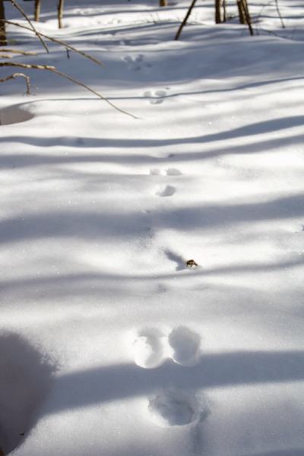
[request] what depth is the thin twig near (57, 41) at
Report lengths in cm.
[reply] 261
